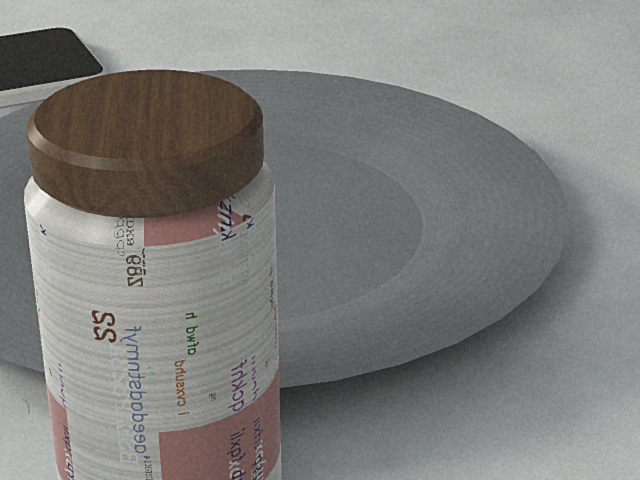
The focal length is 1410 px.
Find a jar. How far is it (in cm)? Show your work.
Position in the image: (156, 278)
Opposite edges: (34, 278), (276, 273)
Size in the image = √((276 - 34)² + (278 - 273)²) = 242 px
Actual size ≈ 5.9 cm
Depth = focal length · actual size / size in the image = 1410 · 5.9 / 242 = 34.4 cm
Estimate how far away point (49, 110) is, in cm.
33.9
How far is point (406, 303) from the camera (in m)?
0.469
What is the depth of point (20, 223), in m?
0.527
